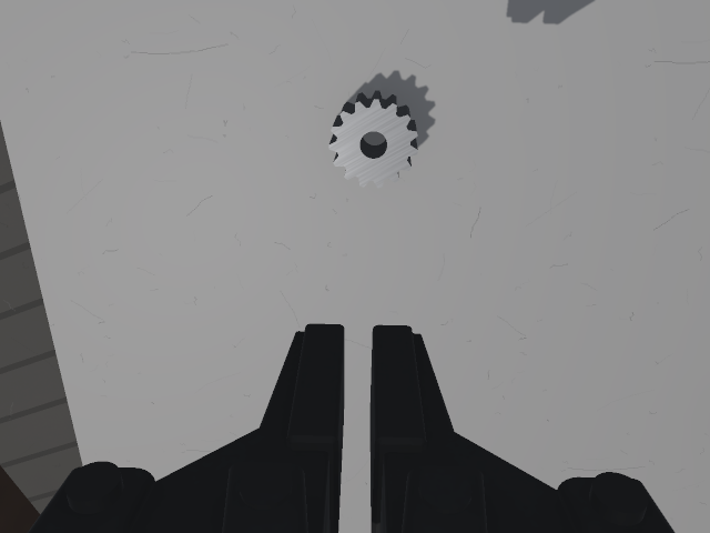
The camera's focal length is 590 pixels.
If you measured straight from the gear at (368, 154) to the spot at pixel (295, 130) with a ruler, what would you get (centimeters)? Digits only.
2.9

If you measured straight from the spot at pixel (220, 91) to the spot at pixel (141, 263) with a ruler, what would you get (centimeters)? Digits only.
7.2

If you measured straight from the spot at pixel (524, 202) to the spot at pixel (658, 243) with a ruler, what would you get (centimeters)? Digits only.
5.0

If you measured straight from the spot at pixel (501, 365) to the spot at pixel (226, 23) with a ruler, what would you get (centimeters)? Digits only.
15.7

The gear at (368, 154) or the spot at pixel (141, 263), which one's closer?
gear at (368, 154)

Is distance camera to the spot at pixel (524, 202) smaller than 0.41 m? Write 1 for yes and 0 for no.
1

